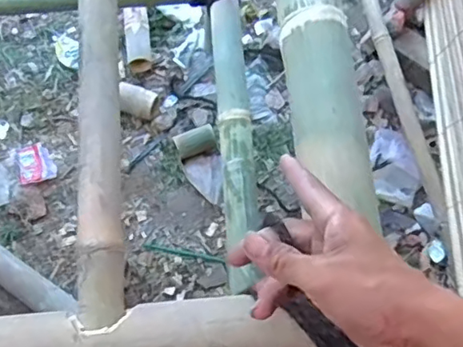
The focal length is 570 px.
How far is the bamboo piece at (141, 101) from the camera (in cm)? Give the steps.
Edges: (119, 101), (159, 101)
Actual size ≈ 10.4 cm
Apparent size = 159 - 119 = 40 px
Depth = focal length * actual size / apparent size = 570 * 10.4 / 40 = 148.2 cm
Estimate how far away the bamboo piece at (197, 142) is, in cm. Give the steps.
Edges: (176, 149), (216, 135)
Actual size ≈ 10.6 cm
Apparent size = sqrt((216 - 176)^2 + (149 - 135)^2) = 42 px
Depth = focal length * actual size / apparent size = 570 * 10.6 / 42 = 143.9 cm
